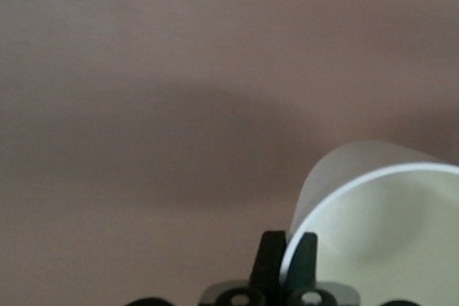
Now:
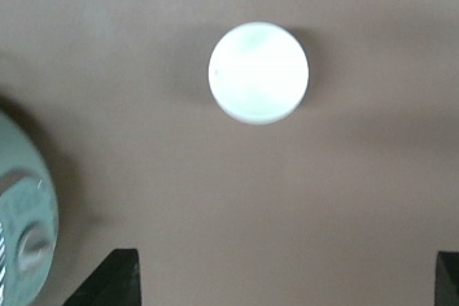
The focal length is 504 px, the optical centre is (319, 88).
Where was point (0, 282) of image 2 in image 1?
out of view
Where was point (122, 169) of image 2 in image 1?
out of view
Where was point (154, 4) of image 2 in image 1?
out of view
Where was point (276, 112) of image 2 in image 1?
out of view
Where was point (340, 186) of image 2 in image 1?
[64, 295]
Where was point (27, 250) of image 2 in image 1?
out of view
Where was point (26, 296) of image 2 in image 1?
out of view
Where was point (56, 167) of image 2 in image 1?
out of view
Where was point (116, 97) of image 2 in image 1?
out of view
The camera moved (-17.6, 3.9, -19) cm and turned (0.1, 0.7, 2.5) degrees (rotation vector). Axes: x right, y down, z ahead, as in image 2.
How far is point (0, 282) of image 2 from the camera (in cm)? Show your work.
In image 1: out of view, so can't triangulate
Estimated depth: about 37.4 cm
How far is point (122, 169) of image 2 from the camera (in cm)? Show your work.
In image 1: out of view, so can't triangulate
Estimated depth: about 48.5 cm
